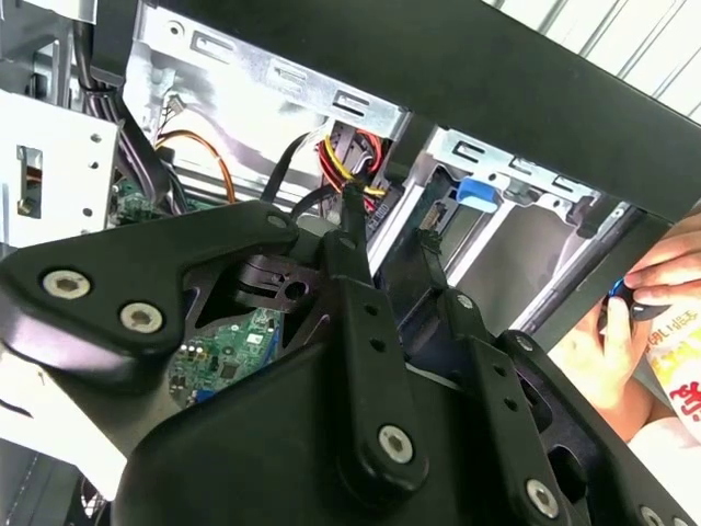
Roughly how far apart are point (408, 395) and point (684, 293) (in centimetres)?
41.7

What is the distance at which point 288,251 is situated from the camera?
4.21 inches

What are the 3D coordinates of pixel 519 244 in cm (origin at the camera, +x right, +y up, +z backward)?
(10.3, 1.0, -26.1)

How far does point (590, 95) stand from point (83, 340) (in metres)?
0.160

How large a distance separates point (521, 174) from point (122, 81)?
0.456 feet

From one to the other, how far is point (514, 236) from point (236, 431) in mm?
240

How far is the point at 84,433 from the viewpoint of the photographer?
0.062 m

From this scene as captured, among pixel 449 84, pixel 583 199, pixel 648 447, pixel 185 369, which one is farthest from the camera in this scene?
pixel 648 447

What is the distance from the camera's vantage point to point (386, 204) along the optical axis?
0.207 m

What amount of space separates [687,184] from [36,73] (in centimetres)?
33.9

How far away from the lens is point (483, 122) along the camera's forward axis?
5.73 inches

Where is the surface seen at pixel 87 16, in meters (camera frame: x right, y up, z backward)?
(-0.071, 0.066, -0.117)

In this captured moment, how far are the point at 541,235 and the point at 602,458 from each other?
0.175m

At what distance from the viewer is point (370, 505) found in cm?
6.0

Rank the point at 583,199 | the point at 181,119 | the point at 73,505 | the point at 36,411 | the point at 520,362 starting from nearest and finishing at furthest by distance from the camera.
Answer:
1. the point at 36,411
2. the point at 520,362
3. the point at 583,199
4. the point at 181,119
5. the point at 73,505

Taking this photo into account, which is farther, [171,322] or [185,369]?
[185,369]

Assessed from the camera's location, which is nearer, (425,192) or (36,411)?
(36,411)

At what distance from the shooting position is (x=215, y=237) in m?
0.092

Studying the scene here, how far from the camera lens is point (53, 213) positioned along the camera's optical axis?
15.7 cm

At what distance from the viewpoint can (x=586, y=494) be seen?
0.288 ft

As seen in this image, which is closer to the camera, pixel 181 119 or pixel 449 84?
pixel 449 84

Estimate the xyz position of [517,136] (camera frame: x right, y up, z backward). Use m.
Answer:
(0.059, 0.043, -0.150)

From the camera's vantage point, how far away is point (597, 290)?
20.3cm
